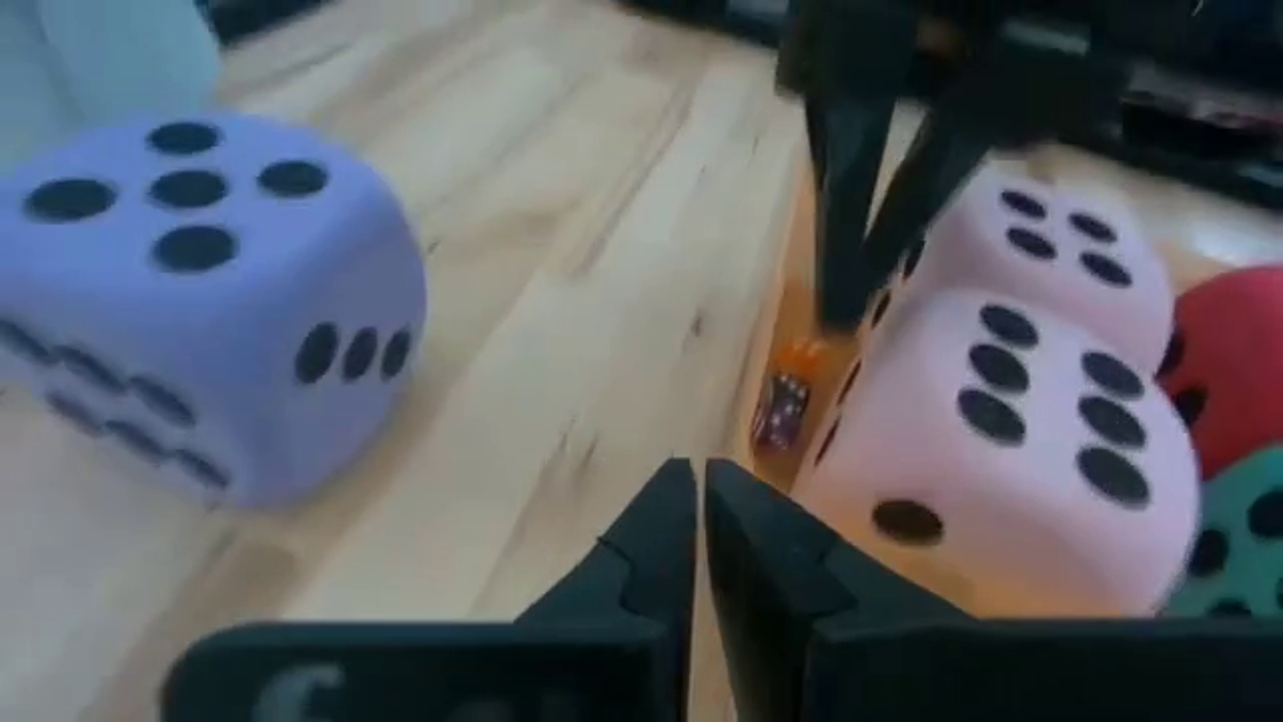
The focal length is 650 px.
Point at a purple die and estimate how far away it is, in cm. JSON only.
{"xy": [215, 289], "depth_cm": 13.9}
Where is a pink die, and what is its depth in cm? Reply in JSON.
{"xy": [1005, 474], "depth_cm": 14.3}
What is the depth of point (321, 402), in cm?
17.0
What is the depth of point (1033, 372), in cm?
16.7
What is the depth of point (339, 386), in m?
0.18
